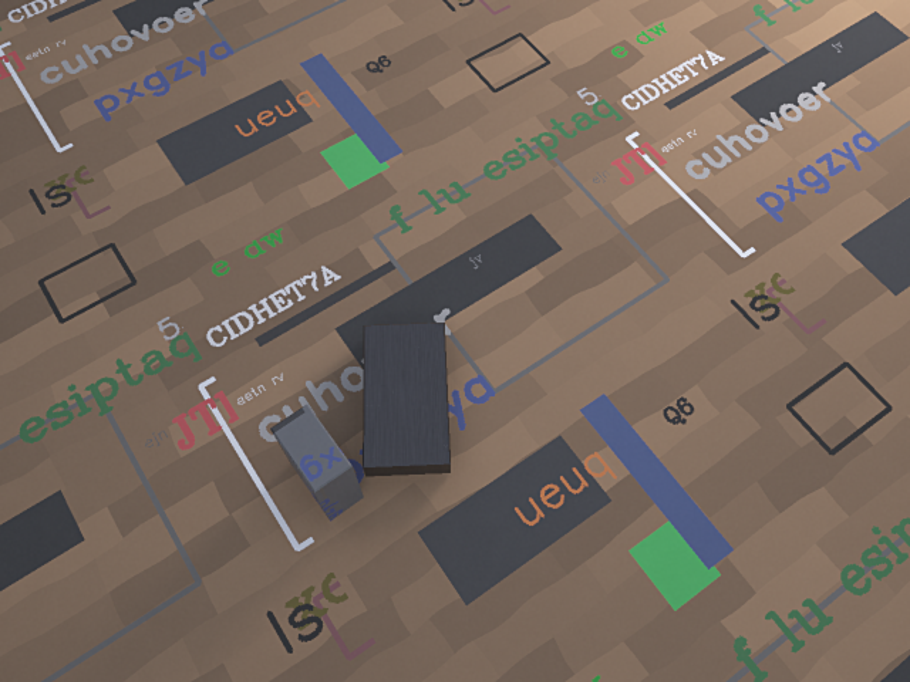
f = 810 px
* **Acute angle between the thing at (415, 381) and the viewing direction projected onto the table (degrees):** 3
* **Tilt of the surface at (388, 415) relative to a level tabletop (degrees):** 0
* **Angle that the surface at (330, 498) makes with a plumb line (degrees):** 0
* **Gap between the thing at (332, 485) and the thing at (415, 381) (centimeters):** 0.7
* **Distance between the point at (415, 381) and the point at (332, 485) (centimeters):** 8.2
